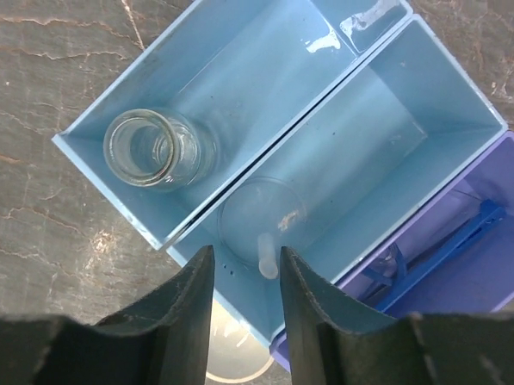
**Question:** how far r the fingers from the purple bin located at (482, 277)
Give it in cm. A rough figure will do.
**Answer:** 16 centimeters

